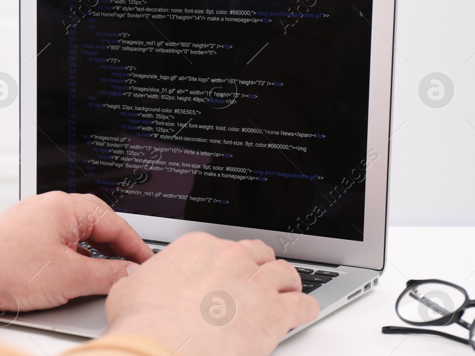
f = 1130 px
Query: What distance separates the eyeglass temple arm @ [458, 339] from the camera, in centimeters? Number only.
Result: 84.5
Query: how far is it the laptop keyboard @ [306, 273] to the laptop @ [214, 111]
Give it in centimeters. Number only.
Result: 16.4
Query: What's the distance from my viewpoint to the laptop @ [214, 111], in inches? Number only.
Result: 39.4
